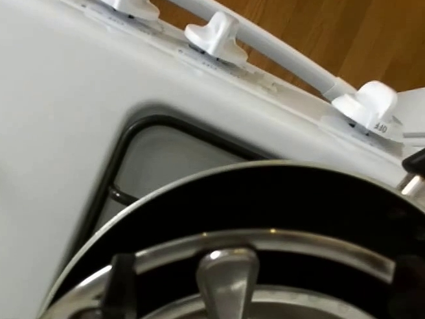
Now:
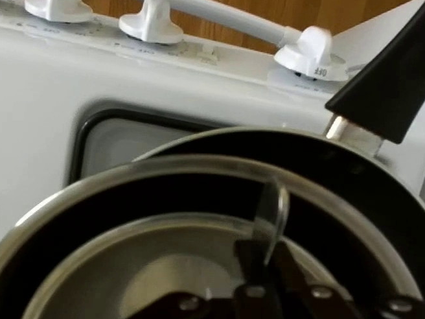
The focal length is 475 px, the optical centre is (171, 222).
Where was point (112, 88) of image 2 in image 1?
[168, 93]
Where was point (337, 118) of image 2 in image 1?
[415, 177]
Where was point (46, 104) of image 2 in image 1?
[96, 94]
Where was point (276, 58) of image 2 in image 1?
[335, 104]
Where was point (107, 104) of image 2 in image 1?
[161, 109]
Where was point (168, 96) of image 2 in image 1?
[227, 115]
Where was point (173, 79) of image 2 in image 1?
[237, 99]
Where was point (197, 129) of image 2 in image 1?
[248, 156]
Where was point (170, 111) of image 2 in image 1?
[226, 132]
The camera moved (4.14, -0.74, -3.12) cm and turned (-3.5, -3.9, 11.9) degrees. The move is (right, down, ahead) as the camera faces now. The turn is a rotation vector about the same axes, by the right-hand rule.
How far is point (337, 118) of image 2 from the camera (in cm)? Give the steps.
Match in image 1: (415, 177)
Lens distortion: small
Without the rotation = (415, 177) rotated by (3.5, 3.9, -11.9) degrees = (442, 90)
Parallax in x = 442 - 337 = 105 px
Pixels from centre = 442 - 171 = 271 px
Depth = (focal length * move right - pixels from centre * move ahead) / parallax = (475 * 4.14 - 271 * (-3.12)) / 105 = (1966.5 - (-845.52)) / 105 = 2812.02 / 105 = 26.8 cm
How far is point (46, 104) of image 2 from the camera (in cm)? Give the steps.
Match in image 1: (96, 94)
Lens distortion: small
Without the rotation = (96, 94) rotated by (3.5, 3.9, -11.9) degrees = (100, 79)
Parallax in x = 100 - 46 = 54 px
Pixels from centre = 100 - 171 = -71 px
Depth = (focal length * move right - pixels from centre * move ahead) / parallax = (475 * 4.14 - (-71) * (-3.12)) / 54 = (1966.5 - 221.52) / 54 = 1744.98 / 54 = 32.3 cm
